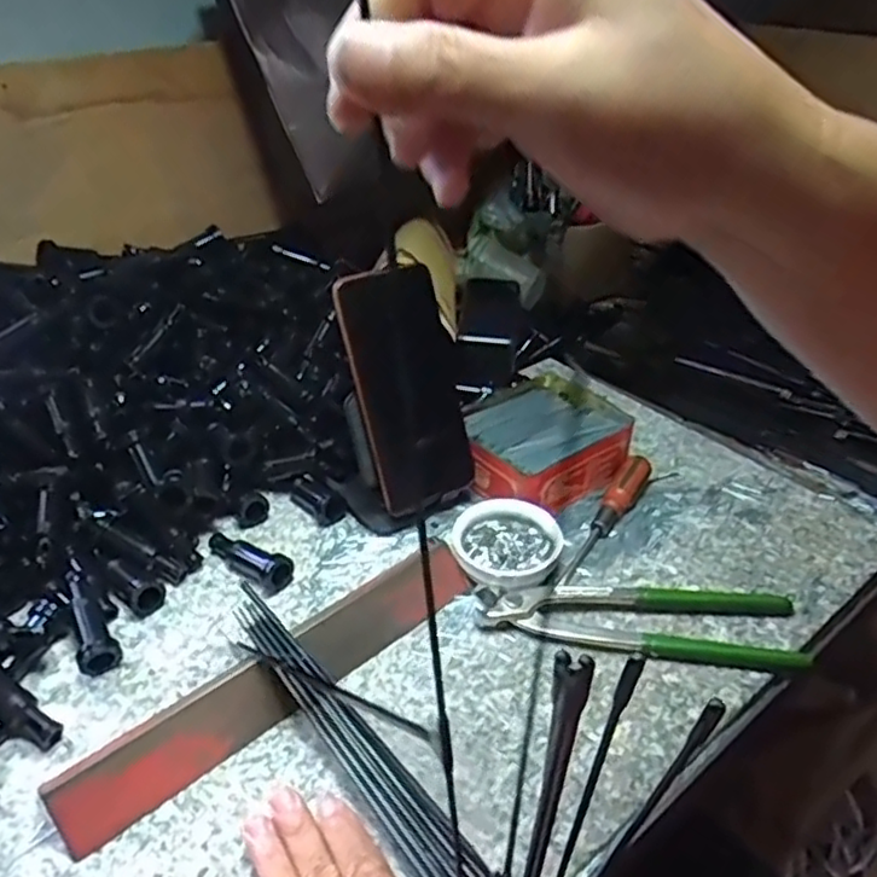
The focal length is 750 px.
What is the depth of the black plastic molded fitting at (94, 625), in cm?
45.0
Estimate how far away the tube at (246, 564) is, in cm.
50.7
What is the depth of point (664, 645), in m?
0.466
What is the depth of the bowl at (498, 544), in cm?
50.6
